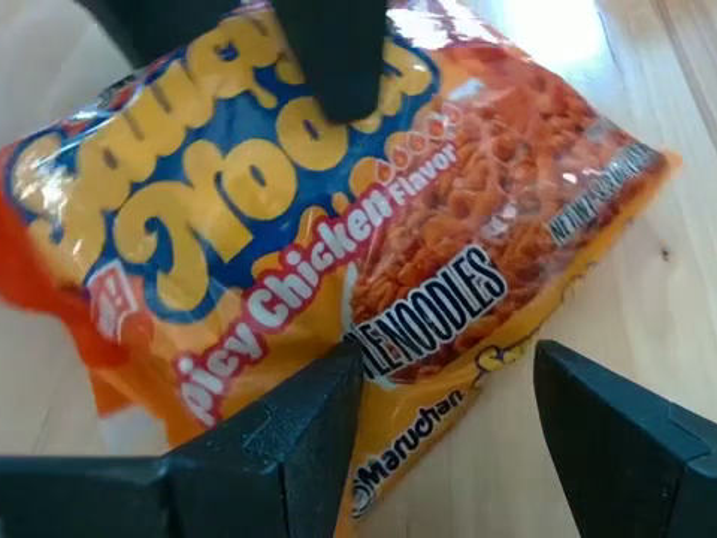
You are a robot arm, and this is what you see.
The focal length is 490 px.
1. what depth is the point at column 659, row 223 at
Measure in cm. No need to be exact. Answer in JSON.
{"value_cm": 14}
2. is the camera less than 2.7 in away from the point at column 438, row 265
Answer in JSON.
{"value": false}
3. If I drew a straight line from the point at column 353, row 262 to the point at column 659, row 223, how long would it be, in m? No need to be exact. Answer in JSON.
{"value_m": 0.11}
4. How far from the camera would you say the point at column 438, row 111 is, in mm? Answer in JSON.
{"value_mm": 101}
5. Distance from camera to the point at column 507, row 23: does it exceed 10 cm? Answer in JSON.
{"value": true}
